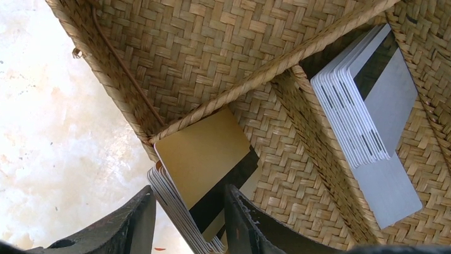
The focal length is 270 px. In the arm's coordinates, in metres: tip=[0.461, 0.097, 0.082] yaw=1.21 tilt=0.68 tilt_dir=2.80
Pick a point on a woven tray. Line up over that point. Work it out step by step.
Woven tray: pixel (209, 54)
Going straight down, the gripper lands at: (189, 191)
Gap right in the image ≈ 0.012 m
Gap up in the image ≈ 0.079 m
Image right, in the arm's axes = (cos(yaw), sin(yaw)) = (cos(1.21), sin(1.21)) = (0.353, 0.936)
Image up, in the arm's axes = (-sin(yaw), cos(yaw)) = (-0.936, 0.353)
Move = gap right · image right + gap up · image up = 0.012 · (0.353, 0.936) + 0.079 · (-0.936, 0.353) = (-0.070, 0.039) m
Target = tip + move = (0.461, 0.097) + (-0.070, 0.039) = (0.391, 0.136) m
Distance to move = √((-0.070)² + 0.039²) = 0.080 m
Already lined up (within 0.02 m)? 0.080 ≥ 0.02, so no
